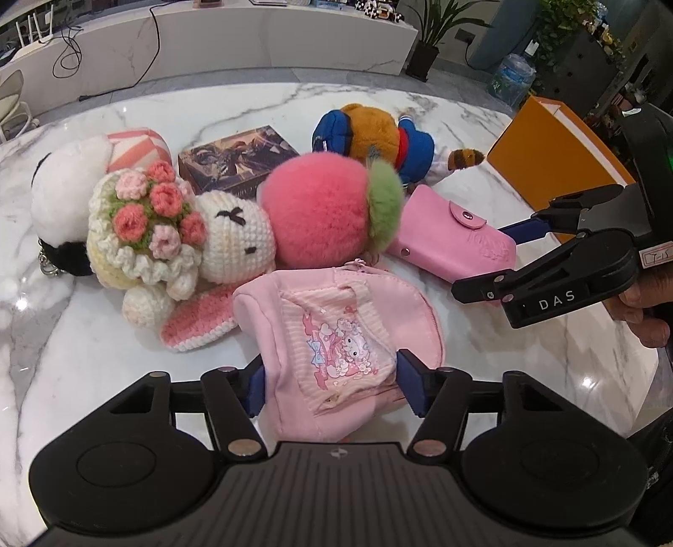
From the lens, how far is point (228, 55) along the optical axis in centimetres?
103.1

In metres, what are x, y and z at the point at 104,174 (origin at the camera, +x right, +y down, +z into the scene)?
(-0.139, -0.060, 0.145)

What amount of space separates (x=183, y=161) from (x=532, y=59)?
246.5 cm

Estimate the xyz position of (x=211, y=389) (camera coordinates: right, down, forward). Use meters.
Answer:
(-0.038, 0.035, 0.086)

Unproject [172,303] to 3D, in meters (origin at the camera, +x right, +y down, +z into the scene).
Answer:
(-0.084, 0.015, 0.146)

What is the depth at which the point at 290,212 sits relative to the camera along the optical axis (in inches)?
6.84

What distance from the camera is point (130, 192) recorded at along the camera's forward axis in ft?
0.379

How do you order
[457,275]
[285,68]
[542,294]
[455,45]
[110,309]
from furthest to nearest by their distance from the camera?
[455,45]
[285,68]
[457,275]
[110,309]
[542,294]

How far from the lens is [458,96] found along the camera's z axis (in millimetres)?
1566

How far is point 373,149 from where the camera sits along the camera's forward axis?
0.238 metres

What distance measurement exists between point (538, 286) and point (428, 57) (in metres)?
1.793

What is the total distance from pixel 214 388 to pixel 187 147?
0.247m

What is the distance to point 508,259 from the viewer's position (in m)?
0.233

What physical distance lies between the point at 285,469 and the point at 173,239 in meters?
0.111

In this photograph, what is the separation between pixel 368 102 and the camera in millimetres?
374

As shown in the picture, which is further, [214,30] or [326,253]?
[214,30]

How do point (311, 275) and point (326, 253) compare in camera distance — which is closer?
point (311, 275)

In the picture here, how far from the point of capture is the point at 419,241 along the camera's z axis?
23.6cm

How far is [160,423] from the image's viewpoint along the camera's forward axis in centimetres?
6.1

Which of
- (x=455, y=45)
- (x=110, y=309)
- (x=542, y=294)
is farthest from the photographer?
(x=455, y=45)

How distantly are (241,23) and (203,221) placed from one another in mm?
1282

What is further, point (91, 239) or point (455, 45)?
point (455, 45)

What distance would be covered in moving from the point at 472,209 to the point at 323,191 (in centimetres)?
20.6
